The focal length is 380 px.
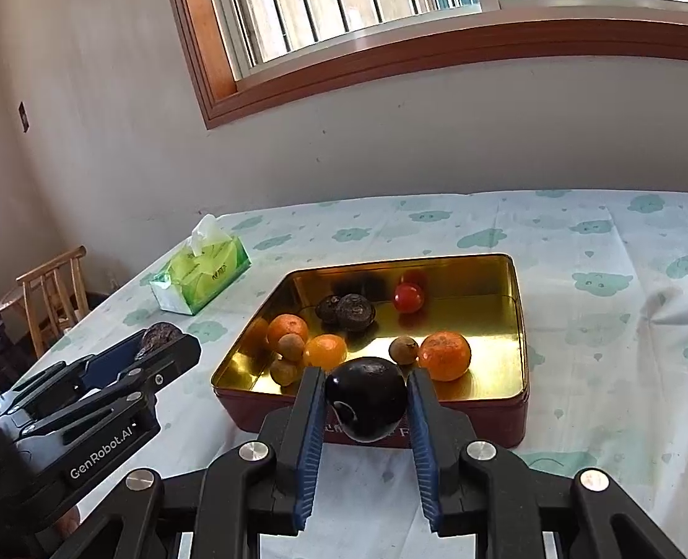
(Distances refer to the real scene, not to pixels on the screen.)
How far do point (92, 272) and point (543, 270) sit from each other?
8.240ft

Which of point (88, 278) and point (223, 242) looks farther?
point (88, 278)

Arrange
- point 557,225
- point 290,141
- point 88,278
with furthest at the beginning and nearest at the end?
point 88,278
point 290,141
point 557,225

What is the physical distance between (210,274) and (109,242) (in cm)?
156.6

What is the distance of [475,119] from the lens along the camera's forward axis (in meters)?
0.644

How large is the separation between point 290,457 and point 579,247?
1.445ft

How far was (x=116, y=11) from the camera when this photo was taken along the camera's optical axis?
881 mm

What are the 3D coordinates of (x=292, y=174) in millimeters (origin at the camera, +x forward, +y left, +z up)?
(924, 130, 262)

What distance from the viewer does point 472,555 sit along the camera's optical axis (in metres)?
0.165

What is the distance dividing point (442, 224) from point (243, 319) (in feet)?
1.011

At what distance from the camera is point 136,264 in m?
1.638

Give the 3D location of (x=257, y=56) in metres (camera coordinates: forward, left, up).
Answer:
(0.972, 0.265, 0.658)

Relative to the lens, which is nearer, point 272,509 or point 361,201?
point 272,509

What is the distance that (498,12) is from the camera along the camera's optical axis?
1.879 feet

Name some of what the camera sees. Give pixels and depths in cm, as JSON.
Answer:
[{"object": "red tomato", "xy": [407, 299], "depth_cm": 36.9}]

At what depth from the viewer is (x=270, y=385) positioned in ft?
1.114

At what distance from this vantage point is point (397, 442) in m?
0.243

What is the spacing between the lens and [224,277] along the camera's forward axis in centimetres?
54.2
